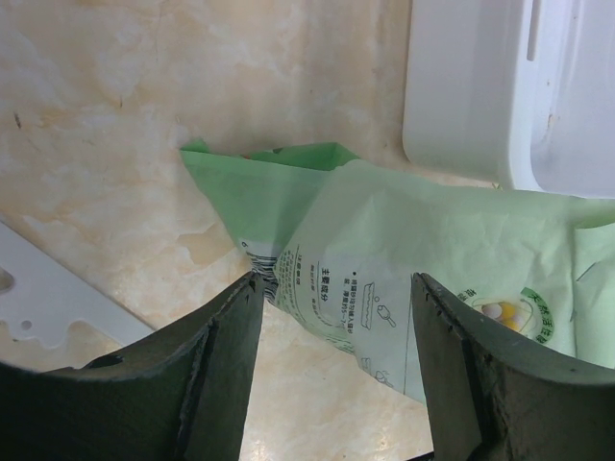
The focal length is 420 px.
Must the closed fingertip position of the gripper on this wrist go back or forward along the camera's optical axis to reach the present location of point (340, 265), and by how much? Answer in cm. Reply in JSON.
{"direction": "forward", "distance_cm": 7.0}

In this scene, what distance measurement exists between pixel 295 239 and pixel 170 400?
0.586ft

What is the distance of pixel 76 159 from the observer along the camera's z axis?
10.53 inches

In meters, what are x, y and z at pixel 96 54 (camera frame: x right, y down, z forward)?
(-0.129, -0.108, 0.263)

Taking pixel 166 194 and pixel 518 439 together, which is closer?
pixel 518 439

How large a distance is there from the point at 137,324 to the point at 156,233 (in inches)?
2.51

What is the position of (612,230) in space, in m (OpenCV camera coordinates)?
(0.116, 0.000, 0.149)

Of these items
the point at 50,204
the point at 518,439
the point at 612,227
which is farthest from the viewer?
the point at 50,204

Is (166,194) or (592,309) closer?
(592,309)

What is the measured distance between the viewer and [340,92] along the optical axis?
34.1 cm

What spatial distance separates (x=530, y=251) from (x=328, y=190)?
0.109m

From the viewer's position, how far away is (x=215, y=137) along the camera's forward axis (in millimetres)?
303

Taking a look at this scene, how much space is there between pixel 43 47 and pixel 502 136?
27.2cm

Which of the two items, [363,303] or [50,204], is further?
[50,204]

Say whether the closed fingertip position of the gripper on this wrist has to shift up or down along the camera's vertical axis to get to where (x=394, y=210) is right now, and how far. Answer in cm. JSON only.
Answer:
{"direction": "up", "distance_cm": 2.9}

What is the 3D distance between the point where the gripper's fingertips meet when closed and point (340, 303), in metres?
0.076

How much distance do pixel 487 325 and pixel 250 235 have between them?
0.202 meters

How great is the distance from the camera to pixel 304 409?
380 mm

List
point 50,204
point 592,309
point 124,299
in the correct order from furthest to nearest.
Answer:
point 124,299, point 50,204, point 592,309

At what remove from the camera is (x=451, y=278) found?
190 mm

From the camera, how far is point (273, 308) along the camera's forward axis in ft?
1.141

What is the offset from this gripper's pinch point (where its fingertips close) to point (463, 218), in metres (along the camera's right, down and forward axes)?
(0.058, -0.025, 0.030)

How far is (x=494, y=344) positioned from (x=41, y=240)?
10.81 inches

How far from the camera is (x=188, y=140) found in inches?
11.62

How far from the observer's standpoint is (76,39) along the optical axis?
10.11 inches

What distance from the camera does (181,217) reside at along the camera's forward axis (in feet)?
0.991

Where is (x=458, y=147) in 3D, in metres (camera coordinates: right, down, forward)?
(0.110, -0.061, 0.295)
